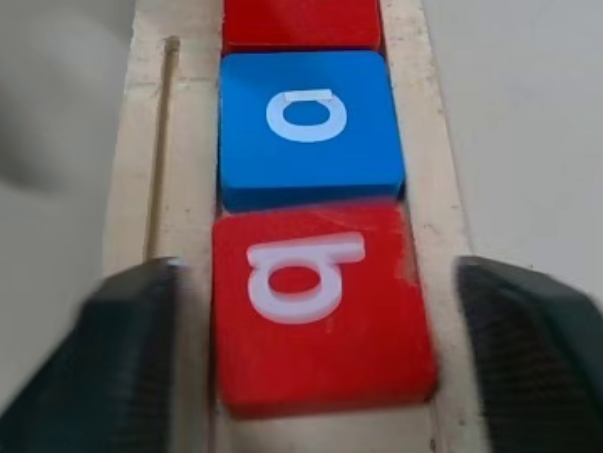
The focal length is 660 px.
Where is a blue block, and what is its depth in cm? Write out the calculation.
Location: (309, 135)
Edge pixels: (219, 133), (395, 126)
Apparent size = √((395 − 219)² + (133 − 126)²) = 176 px
Physical size ≈ 3.0 cm
Distance from the camera = focal length × physical size ÷ apparent size = 660 × 3.0 ÷ 176 = 11.2 cm
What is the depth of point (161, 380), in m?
0.089
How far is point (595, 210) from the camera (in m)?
0.118
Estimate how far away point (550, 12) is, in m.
0.152
